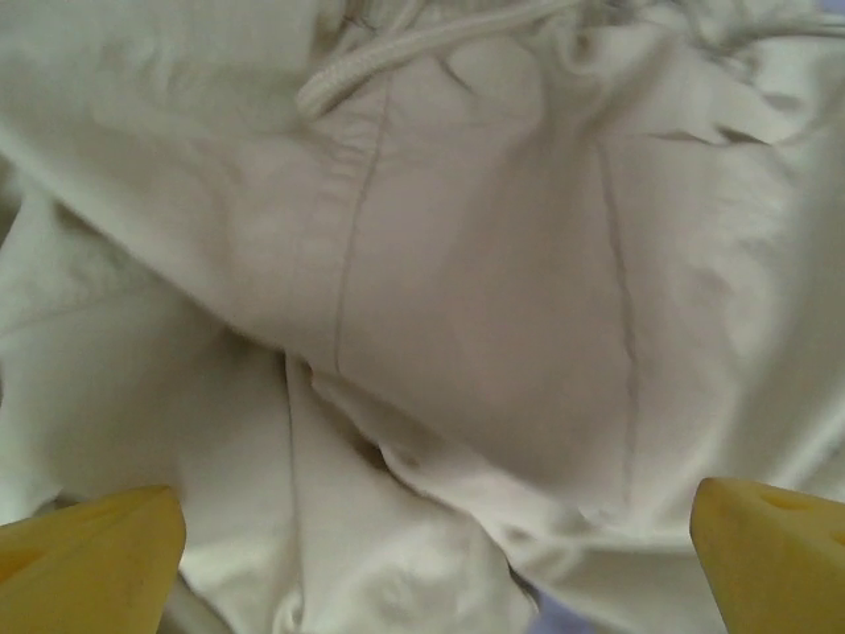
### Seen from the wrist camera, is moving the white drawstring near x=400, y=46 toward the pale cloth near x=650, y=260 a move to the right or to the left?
right

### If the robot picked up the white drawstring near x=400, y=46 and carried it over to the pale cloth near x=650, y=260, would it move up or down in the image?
down

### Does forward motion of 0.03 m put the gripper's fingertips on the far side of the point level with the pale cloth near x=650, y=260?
nope

